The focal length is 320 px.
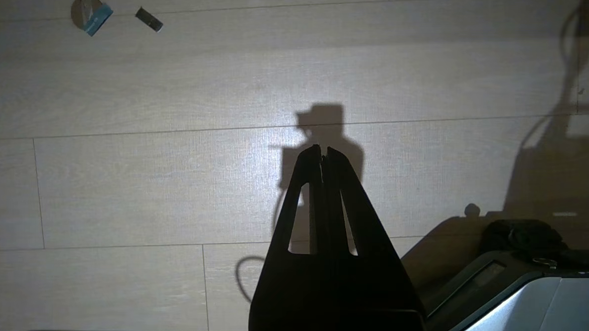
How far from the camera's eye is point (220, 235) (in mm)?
558

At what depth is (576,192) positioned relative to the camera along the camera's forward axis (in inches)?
21.57

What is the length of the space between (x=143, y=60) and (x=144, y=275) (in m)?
0.376

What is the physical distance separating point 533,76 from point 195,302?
0.699m

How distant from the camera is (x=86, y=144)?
556mm

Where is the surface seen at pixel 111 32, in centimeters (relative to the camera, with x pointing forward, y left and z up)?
(54.6, 31.0, 22.6)

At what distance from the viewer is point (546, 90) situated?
1.768 ft

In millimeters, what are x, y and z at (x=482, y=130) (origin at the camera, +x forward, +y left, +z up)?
(544, -320, 60)

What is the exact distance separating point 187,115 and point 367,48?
0.324m

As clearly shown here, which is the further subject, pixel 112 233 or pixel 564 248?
pixel 112 233

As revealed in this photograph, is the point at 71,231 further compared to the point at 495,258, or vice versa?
the point at 71,231

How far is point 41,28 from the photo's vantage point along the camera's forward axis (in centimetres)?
54.8

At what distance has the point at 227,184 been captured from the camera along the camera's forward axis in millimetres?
554

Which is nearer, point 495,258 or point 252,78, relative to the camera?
point 495,258

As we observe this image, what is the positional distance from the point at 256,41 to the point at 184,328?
0.520 meters

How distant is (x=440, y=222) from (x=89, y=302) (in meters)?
0.643

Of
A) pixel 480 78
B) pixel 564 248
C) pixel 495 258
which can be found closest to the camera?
pixel 495 258

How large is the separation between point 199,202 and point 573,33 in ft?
2.254

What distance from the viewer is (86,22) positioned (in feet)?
1.786

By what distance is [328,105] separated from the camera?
546mm

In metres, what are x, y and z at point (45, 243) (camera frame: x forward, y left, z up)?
(0.567, 0.447, -0.140)

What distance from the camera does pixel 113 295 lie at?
56.9cm

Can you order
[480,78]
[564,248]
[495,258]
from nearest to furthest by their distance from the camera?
[495,258] < [564,248] < [480,78]
